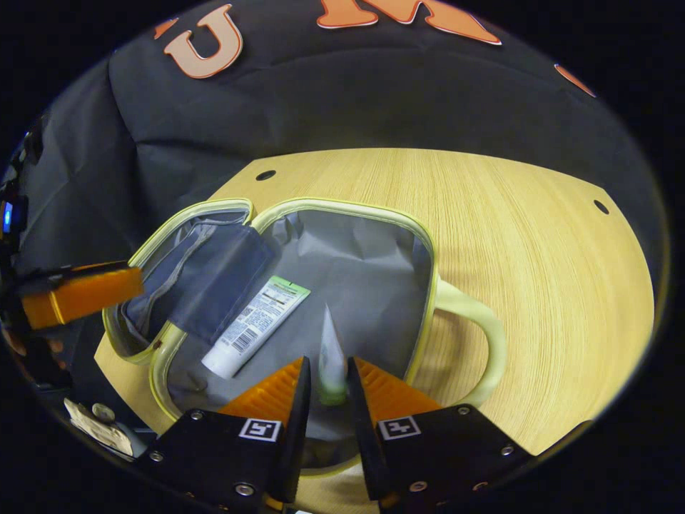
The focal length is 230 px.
Which is the far one, the suitcase seen at (349, 207) or the spot at (307, 103)?
the spot at (307, 103)
Could you estimate how far the flat tube seen at (255, 327) is from the camera?
about 21.9 cm
depth from camera for the spot at (302, 106)
about 41.4 cm
